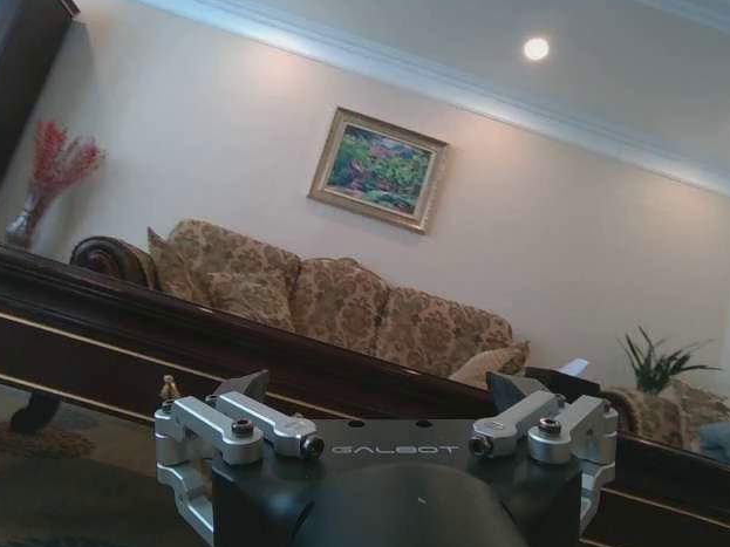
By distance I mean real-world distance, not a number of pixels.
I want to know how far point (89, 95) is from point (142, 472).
259 cm

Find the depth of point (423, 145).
308 cm

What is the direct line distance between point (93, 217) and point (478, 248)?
244 cm

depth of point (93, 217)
278 cm

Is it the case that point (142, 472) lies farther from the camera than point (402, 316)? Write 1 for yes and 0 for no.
0

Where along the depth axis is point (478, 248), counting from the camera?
304 cm

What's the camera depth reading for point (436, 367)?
248 cm

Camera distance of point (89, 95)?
289 cm

